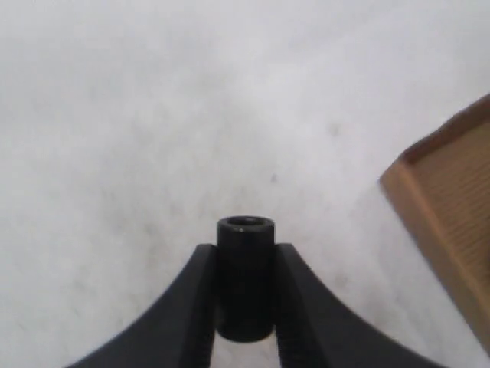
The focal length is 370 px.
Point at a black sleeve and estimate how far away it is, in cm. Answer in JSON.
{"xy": [245, 284], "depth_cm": 10.6}
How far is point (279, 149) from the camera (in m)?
0.274
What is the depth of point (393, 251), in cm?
25.7
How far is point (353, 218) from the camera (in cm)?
26.3
